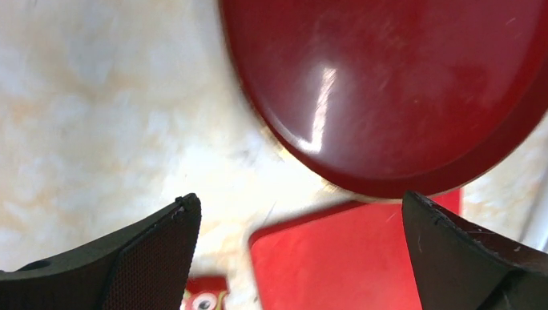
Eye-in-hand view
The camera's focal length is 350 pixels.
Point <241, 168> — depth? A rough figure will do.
26 cm
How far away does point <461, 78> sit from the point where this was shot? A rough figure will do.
27 cm
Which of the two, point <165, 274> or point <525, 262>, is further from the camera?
point <165, 274>
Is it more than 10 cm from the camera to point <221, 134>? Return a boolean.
true
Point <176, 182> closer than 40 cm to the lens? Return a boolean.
true
